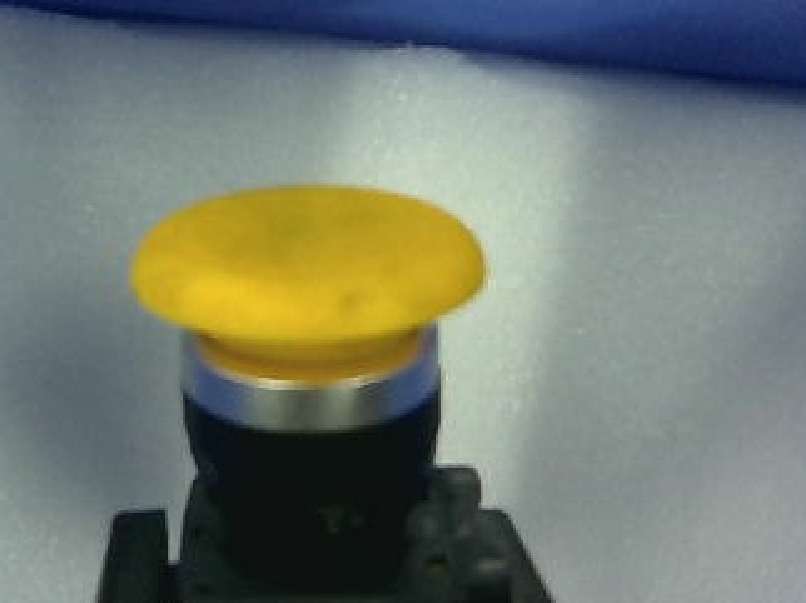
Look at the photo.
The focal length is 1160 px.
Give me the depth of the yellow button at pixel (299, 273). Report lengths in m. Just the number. 0.135
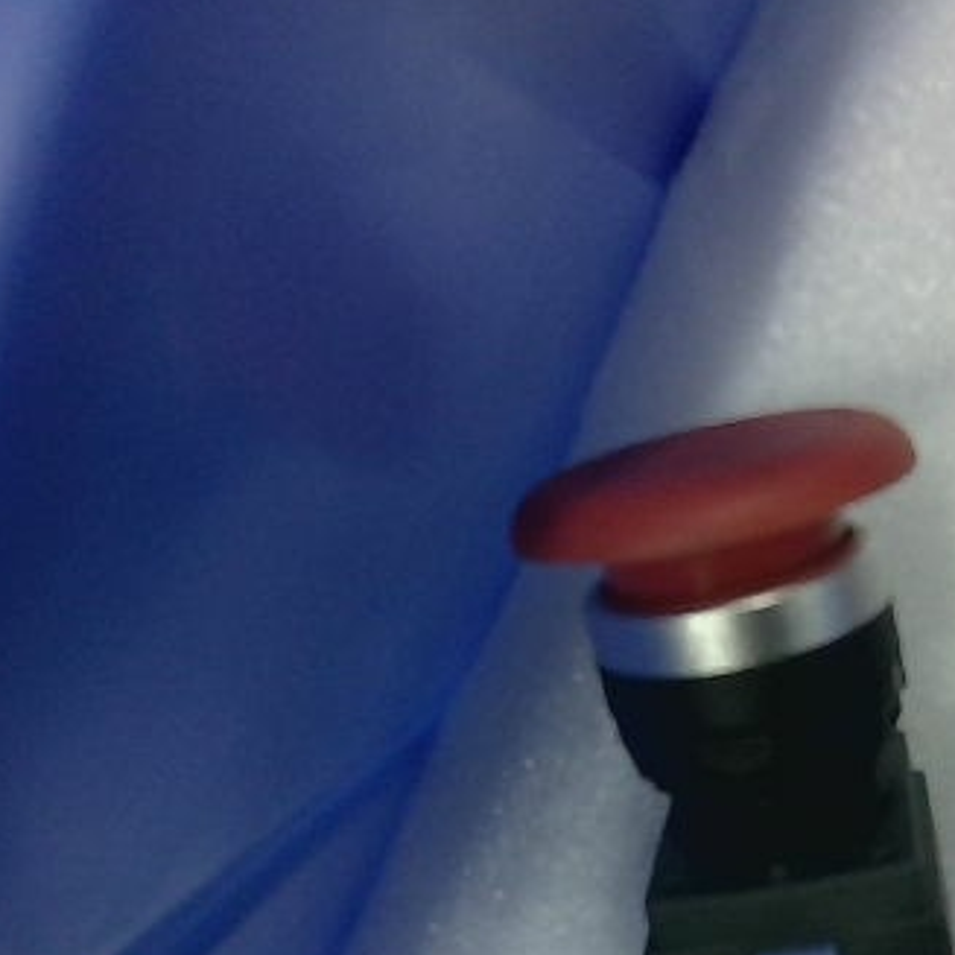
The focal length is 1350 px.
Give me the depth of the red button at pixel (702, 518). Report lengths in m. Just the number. 0.117
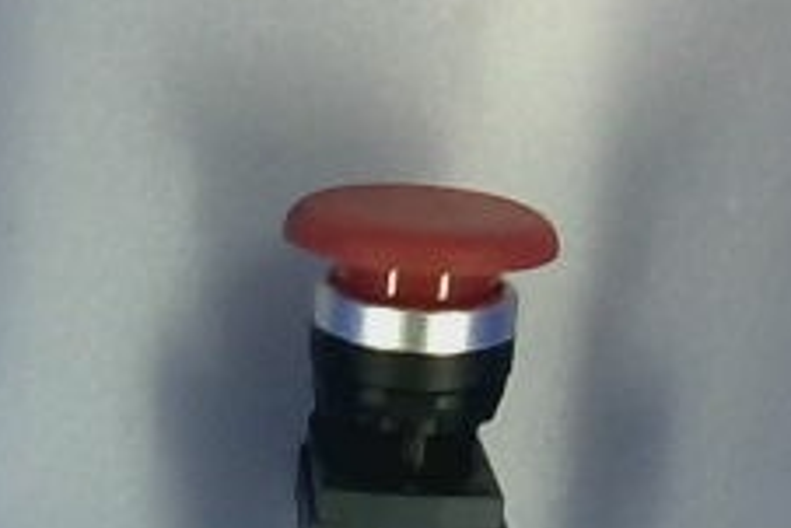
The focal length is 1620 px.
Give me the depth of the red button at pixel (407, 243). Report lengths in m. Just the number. 0.225
